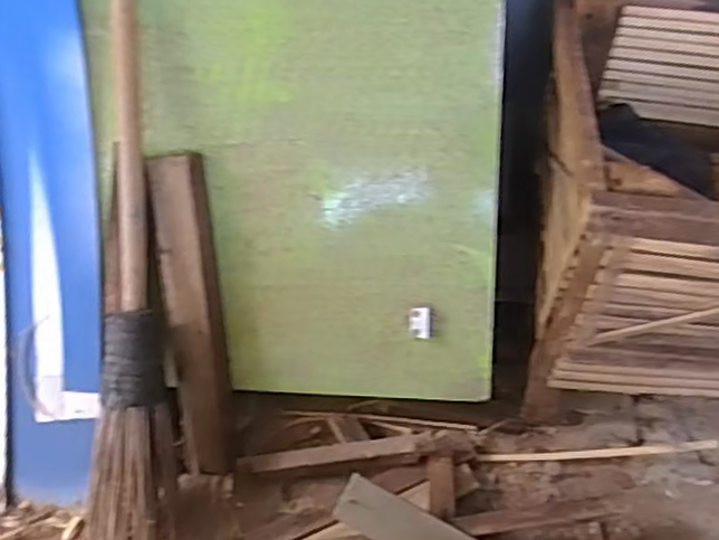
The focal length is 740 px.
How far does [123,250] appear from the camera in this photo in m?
0.829

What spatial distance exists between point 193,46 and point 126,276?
10.86 inches

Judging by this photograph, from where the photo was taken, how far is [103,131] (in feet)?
2.842

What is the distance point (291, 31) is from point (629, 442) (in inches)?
24.57

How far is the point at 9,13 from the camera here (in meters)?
0.822

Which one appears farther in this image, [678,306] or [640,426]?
[640,426]

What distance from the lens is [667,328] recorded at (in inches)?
29.64

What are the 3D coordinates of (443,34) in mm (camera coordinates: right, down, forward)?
(92, -258, 805)

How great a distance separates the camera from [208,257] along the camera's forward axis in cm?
87.0

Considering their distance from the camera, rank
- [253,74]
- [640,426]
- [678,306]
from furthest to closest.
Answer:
[640,426] → [253,74] → [678,306]

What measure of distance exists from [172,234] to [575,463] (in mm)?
559

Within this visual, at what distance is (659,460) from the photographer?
35.42 inches

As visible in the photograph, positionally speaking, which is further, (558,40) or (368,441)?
(368,441)

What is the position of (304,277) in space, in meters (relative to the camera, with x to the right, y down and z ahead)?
(-0.066, 0.009, 0.874)

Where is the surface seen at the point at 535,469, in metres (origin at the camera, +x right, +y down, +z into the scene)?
(0.214, 0.242, 0.907)

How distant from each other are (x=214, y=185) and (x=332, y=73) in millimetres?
190

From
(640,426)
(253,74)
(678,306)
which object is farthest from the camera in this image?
(640,426)

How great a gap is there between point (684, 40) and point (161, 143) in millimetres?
621

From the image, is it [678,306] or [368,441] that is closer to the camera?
[678,306]

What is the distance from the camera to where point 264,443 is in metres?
0.977

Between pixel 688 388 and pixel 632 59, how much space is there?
384 millimetres

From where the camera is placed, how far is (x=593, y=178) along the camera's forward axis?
0.653 meters

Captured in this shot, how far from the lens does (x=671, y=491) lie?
2.898 feet
